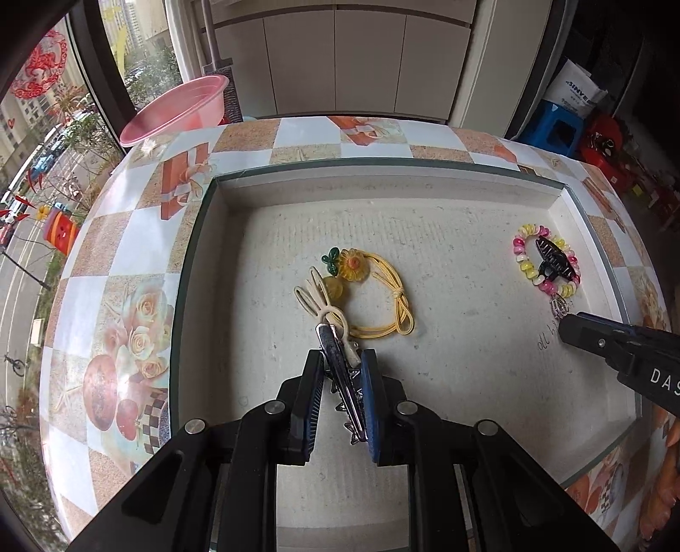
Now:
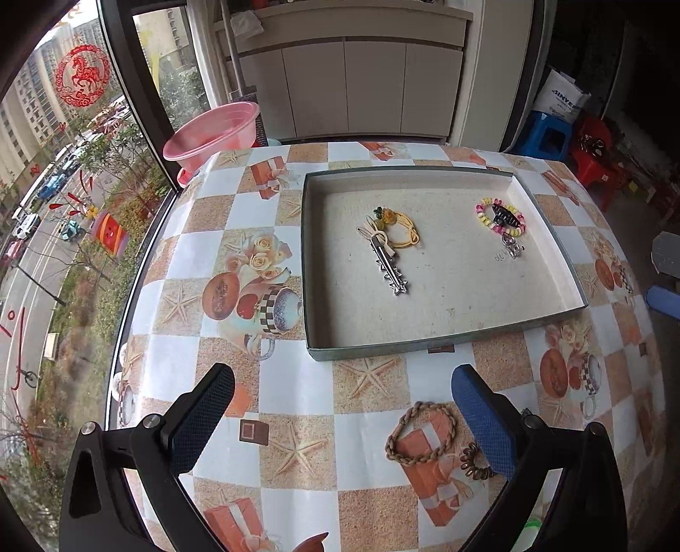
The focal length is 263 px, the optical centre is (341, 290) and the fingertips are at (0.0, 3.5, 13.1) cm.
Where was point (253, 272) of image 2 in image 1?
[132, 361]
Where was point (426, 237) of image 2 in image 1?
[427, 309]
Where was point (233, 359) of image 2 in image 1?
[123, 487]
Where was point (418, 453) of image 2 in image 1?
out of view
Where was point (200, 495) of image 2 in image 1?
out of view
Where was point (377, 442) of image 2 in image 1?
out of view
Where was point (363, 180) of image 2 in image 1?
[316, 183]
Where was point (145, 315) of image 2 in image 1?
[43, 395]
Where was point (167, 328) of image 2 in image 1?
[59, 422]
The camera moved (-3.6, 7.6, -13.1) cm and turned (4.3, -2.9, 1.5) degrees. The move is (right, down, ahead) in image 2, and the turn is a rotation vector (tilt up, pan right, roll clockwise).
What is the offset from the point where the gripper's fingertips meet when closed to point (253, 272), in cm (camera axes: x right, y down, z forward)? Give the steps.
In image 1: (132, 361)
Lens distortion: too large to triangulate
Depth ≈ 25.7 cm
Right of the camera ≈ -9.0 cm
Down from the camera ≈ -1.9 cm
From the fingertips = (right, down, depth) - fingertips = (-9.0, -1.9, 25.7) - (0.0, 3.5, 13.1) = (-9.0, -5.4, 12.6) cm
Between the fingers? no
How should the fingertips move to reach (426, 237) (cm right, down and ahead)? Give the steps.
In image 1: (427, 309)
Lens distortion: small
Without the rotation = (427, 309) rotated by (-4.3, 2.9, -1.5) degrees = (444, 327)
Shift in y = 327 - 237 = 90 px
Pixels from centre = 327 - 290 = 37 px
Depth = (focal length * move down - pixels from centre * move ahead) / shift = (263 * 7.6 - 37 * (-13.1)) / 90 = (1998.8 - (-484.7)) / 90 = 2483.5 / 90 = 27.6 cm
Right of the camera ≈ 9.3 cm
Down from the camera ≈ -5.8 cm
From the fingertips = (right, down, depth) - fingertips = (9.3, -5.8, 27.6) - (0.0, 3.5, 13.1) = (9.3, -9.3, 14.5) cm
Between the fingers? no
